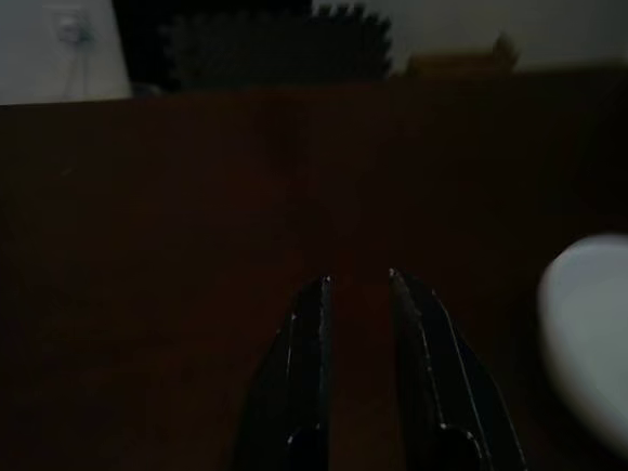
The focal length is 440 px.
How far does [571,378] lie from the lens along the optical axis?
239mm

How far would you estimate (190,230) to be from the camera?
0.29 m

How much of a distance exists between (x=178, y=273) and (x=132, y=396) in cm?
7.8

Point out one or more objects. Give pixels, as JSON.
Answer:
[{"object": "plate", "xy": [612, 342]}]

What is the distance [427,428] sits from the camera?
0.225 ft

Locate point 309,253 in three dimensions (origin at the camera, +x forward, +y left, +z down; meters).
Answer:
(0.292, 0.003, 0.012)

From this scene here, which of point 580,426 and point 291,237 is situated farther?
point 291,237

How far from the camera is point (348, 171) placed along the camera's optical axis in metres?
0.36

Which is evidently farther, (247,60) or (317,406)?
(247,60)

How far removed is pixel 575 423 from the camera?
0.23 m

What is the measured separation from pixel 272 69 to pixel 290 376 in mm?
1017

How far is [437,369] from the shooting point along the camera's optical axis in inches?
2.84

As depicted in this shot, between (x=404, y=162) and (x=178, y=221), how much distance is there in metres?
0.19

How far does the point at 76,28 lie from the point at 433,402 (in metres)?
1.22

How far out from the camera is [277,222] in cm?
30.9

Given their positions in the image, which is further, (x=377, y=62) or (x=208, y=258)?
(x=377, y=62)

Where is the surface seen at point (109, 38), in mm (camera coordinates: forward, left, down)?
(1063, 492, -476)

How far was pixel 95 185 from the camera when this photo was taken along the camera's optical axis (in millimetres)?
312
